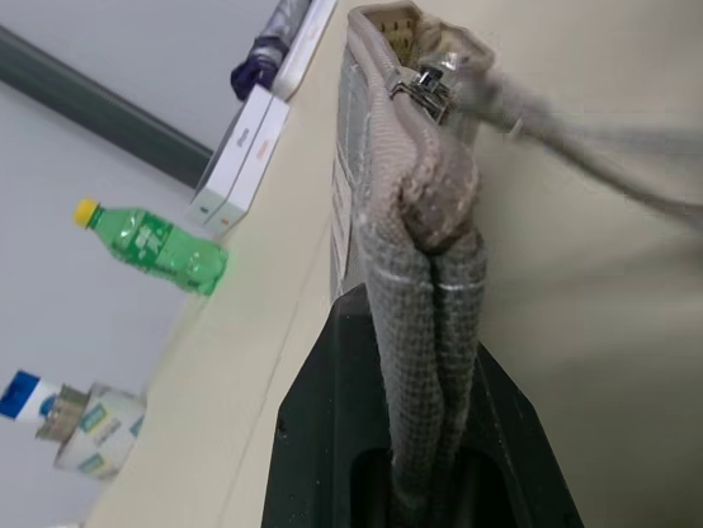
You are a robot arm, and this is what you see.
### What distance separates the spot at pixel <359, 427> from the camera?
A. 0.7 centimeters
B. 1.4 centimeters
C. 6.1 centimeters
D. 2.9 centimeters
C. 6.1 centimeters

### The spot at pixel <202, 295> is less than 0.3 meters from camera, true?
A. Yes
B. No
B. No

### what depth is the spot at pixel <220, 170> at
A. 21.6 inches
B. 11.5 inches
A. 21.6 inches

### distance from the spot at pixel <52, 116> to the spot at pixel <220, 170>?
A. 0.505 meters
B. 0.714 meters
A. 0.505 meters

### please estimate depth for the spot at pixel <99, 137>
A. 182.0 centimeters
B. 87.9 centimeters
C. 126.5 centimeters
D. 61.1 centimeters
B. 87.9 centimeters

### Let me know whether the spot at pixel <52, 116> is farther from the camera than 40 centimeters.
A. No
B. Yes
B. Yes

